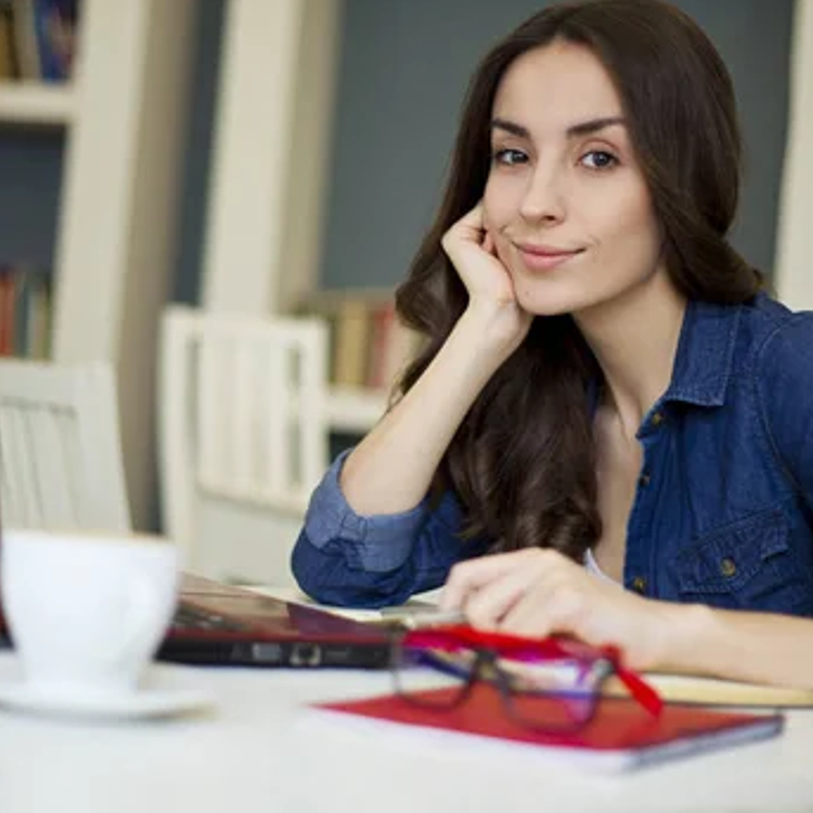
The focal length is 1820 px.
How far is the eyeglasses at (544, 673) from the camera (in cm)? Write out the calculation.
Opposite edges: (391, 666), (665, 705)
True size ≈ 13.3 cm
Size in pixels = √((665 − 391)² + (705 − 666)²) = 277 px
Depth = focal length × true size / size in pixels = 1820 × 13.3 / 277 = 87.4 cm
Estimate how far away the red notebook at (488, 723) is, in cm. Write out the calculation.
Opposite edges: (317, 703), (764, 741)
True size ≈ 19.5 cm
Size in pixels = √((764 − 317)² + (741 − 703)²) = 449 px
Depth = focal length × true size / size in pixels = 1820 × 19.5 / 449 = 79.0 cm
